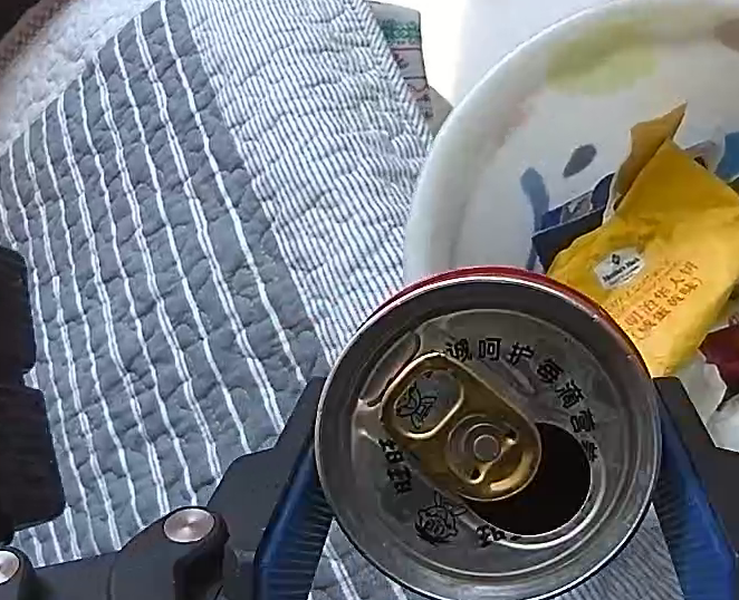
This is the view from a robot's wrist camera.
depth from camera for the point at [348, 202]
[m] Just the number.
0.313
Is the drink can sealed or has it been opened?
The drink can has been opened.
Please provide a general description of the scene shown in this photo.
A gripper with blue and black jaws holds a metal drink can, seen from above, with a gold pull tab and Chinese characters on its lid. Behind it is a white container with coloured patches that holds a yellow wrapper and other items. Grey and white striped quilted fabric fills much of the left side of the view.
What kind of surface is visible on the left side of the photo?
The surface is a quilted fabric with grey and white stripes.
